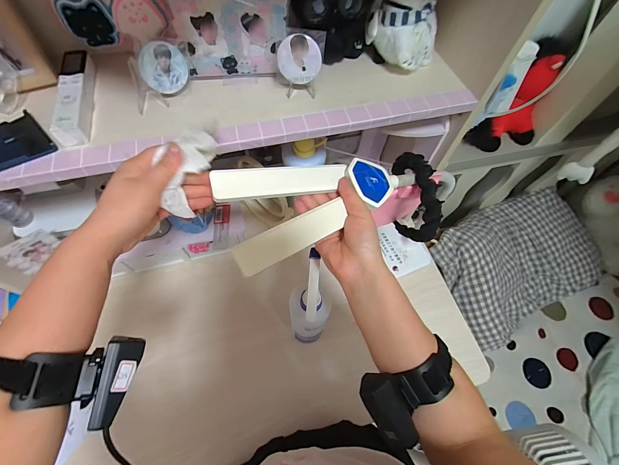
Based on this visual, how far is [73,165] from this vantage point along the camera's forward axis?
1.113 feet

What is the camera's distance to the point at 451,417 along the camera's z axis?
0.925ft

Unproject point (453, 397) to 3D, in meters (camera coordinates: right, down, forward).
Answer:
(0.141, 0.161, 0.287)

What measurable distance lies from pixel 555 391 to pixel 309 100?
1072 millimetres

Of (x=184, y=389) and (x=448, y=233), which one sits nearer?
(x=184, y=389)

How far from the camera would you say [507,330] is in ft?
2.789

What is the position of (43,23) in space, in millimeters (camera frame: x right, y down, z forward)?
(-343, -269, 378)

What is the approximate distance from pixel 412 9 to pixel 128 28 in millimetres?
378

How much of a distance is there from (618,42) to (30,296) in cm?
92.4

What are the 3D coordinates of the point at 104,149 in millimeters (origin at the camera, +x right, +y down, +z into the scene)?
(-243, -99, 349)

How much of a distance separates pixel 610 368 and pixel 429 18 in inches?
42.69

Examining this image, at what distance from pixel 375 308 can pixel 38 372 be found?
0.276m

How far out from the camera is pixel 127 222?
265 millimetres

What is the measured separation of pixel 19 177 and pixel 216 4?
29.7 centimetres

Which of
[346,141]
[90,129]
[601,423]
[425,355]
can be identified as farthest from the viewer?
[601,423]

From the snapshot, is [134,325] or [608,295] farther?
[608,295]

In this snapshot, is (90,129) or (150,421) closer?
(90,129)

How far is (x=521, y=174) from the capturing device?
2.941 feet

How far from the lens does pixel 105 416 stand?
243 millimetres

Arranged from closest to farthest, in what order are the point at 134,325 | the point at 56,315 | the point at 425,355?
1. the point at 56,315
2. the point at 425,355
3. the point at 134,325

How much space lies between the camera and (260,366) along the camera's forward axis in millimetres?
569

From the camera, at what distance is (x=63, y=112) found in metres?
0.340

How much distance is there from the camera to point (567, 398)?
848 mm
